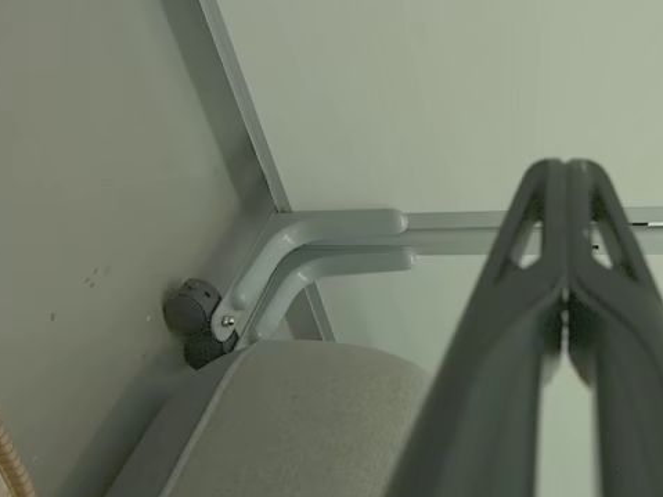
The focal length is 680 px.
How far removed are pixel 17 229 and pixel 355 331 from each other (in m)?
0.53

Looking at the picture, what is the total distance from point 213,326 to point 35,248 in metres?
0.23

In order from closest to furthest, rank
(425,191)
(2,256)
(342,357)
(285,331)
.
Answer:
(2,256)
(342,357)
(425,191)
(285,331)

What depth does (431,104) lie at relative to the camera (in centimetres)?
81.4

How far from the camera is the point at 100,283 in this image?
79.6 cm

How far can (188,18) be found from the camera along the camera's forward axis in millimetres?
889

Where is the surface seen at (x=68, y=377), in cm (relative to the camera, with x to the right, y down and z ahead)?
(-23.9, 11.8, 76.6)

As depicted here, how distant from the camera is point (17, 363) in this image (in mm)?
712

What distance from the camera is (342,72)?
82.2cm

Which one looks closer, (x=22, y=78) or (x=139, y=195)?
(x=22, y=78)

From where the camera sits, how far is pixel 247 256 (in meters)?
1.03

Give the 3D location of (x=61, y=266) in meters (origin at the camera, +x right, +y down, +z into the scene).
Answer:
(-0.245, 0.012, 0.749)

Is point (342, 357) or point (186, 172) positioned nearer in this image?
point (342, 357)

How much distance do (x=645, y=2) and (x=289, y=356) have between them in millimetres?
547

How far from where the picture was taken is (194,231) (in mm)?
935

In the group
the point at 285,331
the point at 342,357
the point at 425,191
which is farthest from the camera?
the point at 285,331

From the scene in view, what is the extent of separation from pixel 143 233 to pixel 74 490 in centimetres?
26.0

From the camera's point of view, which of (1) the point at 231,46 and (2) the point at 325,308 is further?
(2) the point at 325,308

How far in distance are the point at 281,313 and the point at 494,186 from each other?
336mm

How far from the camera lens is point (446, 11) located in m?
0.73

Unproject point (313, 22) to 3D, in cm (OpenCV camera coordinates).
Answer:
(-2.3, -25.6, 78.9)

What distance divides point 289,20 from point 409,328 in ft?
1.66

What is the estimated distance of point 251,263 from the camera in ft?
3.09
